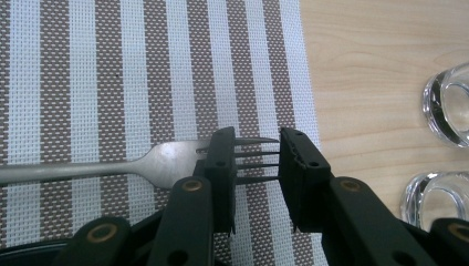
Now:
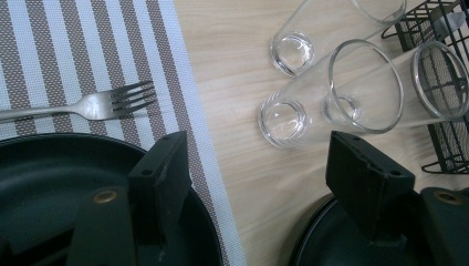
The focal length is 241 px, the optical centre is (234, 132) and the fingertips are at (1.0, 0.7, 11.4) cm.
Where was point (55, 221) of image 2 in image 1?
out of view
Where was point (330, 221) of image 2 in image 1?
out of view
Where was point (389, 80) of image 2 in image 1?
out of view
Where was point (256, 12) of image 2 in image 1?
[406, 40]
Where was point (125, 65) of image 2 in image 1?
[222, 103]
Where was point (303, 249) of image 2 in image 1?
out of view
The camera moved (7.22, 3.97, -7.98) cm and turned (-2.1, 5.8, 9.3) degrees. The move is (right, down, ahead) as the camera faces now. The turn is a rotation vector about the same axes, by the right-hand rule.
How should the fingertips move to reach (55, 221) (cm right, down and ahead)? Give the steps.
In image 1: out of view, so can't triangulate
Depth by eye ≈ 16.7 cm
Right of the camera ≈ -12.6 cm
Down from the camera ≈ 6.2 cm
Offset = (right, down, depth) - fingertips = (-12.6, 6.2, 16.7) - (1.0, 0.7, 11.4) = (-13.6, 5.5, 5.3) cm
Between the fingers? no
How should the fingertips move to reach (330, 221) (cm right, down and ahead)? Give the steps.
In image 1: out of view, so can't triangulate
Depth by eye ≈ 22.0 cm
Right of the camera = (x - centre x) × depth / focal length = (330 - 234) × 22.0 / 241 = 8.8 cm
Down from the camera = (y - centre y) × depth / focal length = (221 - 132) × 22.0 / 241 = 8.1 cm
Offset = (right, down, depth) - fingertips = (8.8, 8.1, 22.0) - (1.0, 0.7, 11.4) = (7.8, 7.4, 10.6) cm
Between the fingers? no
